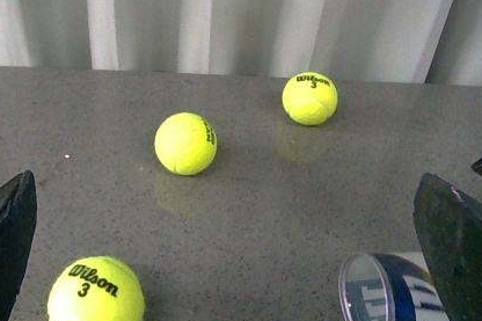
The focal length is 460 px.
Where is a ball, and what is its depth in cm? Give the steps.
Position in the image: (95, 299)
Opposite edges: (48, 307), (144, 307)
Span in pixels = 144 − 48 = 96 px
Real span ≈ 6.6 cm
Depth = focal length × real span ÷ span in pixels = 460 × 6.6 ÷ 96 = 31.6 cm
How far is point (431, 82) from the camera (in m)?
0.733
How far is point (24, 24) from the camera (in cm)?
66.5
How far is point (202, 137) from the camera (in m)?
0.479
